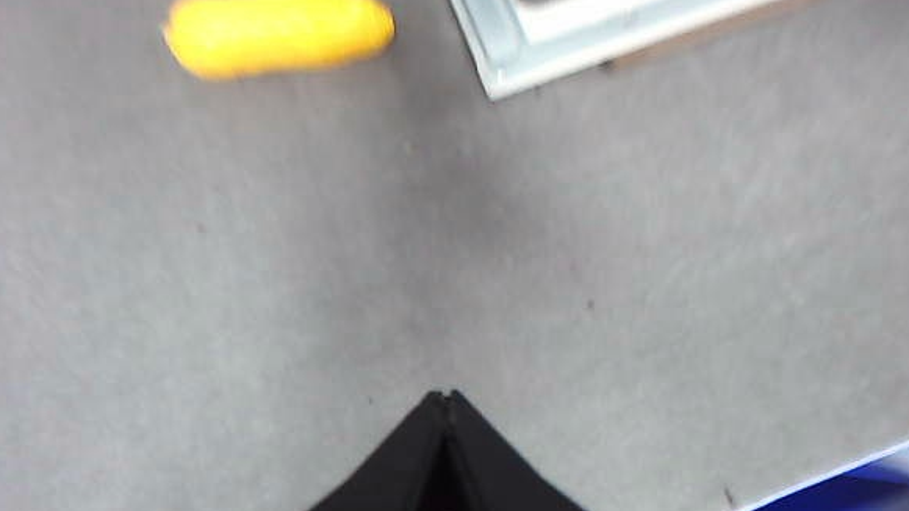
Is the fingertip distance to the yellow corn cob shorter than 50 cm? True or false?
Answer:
True
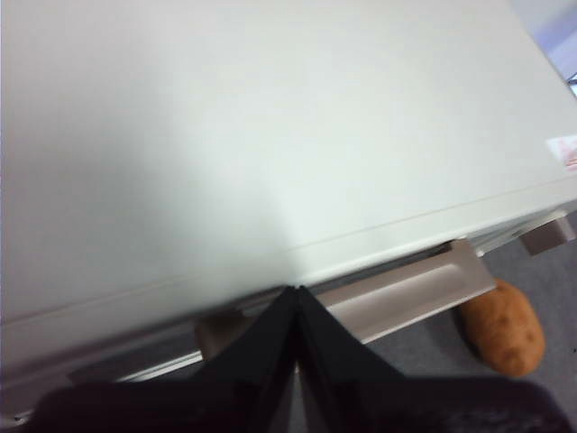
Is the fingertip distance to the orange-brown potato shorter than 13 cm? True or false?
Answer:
False
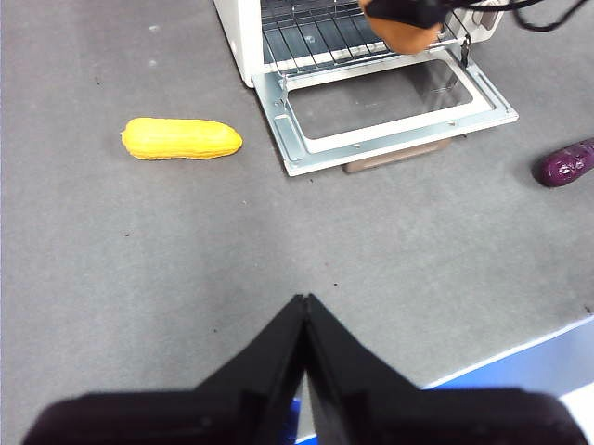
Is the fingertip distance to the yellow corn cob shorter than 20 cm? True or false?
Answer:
False
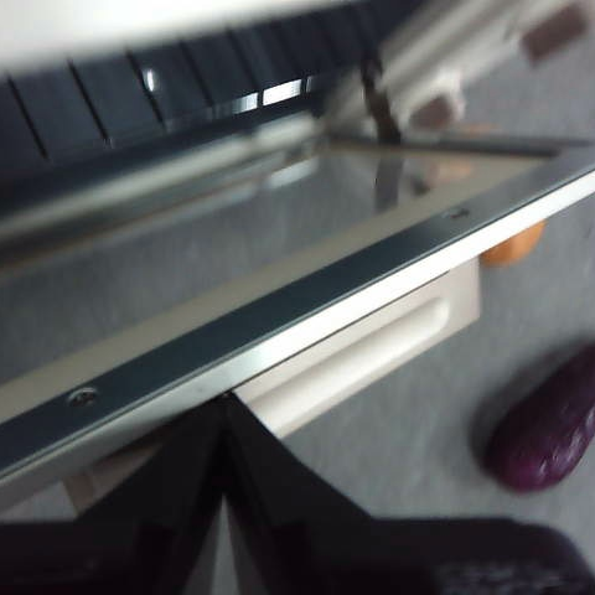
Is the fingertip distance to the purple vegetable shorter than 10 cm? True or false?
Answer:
False
